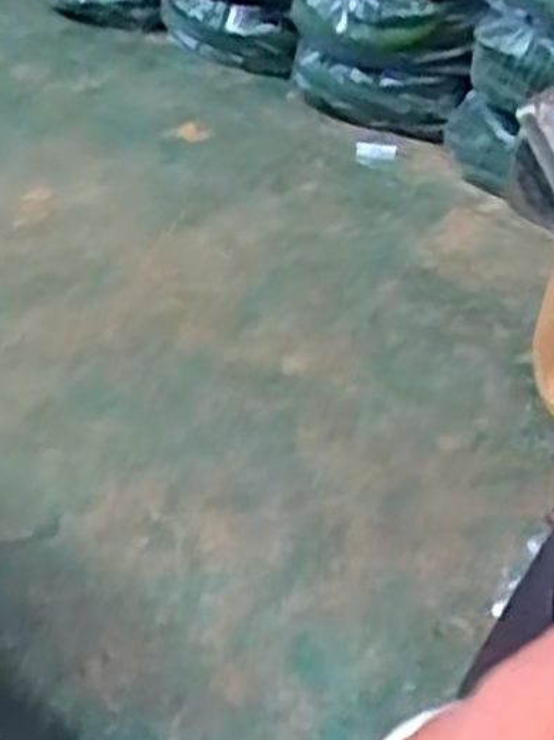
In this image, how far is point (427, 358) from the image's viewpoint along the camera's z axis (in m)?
1.330

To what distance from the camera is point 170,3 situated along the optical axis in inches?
77.23

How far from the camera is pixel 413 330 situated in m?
1.385

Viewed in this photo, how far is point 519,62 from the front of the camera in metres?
1.505

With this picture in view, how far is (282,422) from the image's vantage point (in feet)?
3.927

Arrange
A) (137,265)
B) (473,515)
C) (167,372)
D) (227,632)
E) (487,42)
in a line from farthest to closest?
(487,42) > (137,265) > (167,372) > (473,515) > (227,632)

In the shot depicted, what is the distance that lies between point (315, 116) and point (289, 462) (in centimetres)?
89.7

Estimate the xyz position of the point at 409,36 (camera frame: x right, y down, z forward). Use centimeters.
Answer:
(21.1, -53.2, 165.0)

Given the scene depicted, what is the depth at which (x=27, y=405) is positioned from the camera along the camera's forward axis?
123.2cm

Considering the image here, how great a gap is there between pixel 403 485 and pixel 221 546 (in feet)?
0.747

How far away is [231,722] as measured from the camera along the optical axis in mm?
912

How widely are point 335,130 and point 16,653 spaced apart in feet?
3.717

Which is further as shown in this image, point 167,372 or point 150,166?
point 150,166

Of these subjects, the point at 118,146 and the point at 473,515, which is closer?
the point at 473,515

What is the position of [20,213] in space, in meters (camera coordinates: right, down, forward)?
(-0.385, -0.235, 1.536)

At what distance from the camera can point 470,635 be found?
98.2cm

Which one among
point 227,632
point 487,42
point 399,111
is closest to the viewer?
point 227,632

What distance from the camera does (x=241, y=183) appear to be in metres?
1.785

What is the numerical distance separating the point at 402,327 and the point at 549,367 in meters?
0.242

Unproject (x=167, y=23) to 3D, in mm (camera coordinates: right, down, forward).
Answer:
(-215, -681, 2005)

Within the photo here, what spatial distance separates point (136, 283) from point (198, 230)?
0.164 meters

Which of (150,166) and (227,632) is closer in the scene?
(227,632)

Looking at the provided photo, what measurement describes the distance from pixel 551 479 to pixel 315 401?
27.4cm
